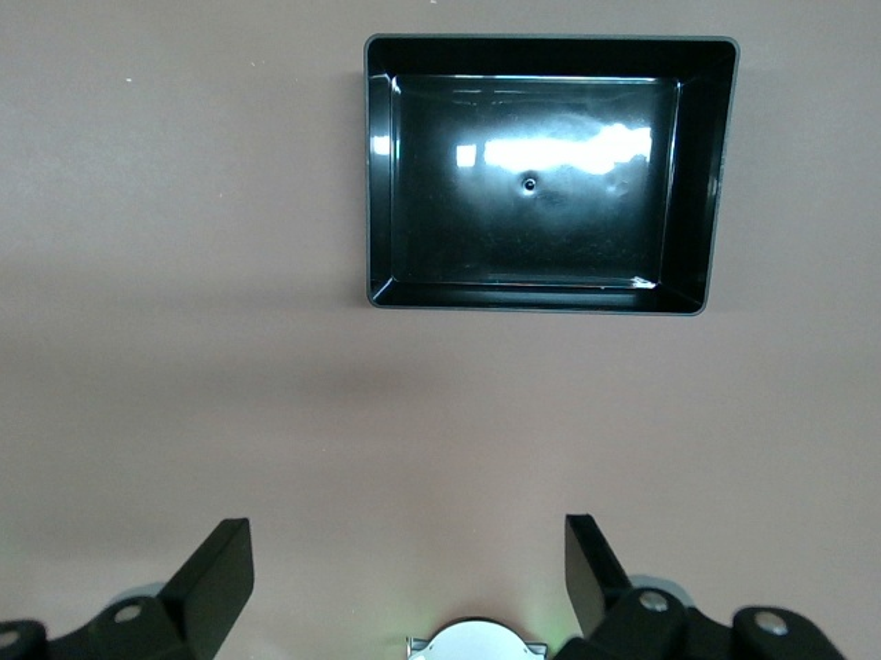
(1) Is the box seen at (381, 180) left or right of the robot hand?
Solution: Left
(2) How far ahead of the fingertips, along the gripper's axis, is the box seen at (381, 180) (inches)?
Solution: 16.1in
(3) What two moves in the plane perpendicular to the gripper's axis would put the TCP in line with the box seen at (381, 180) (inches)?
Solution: Left: 1.9in, up: 6.7in
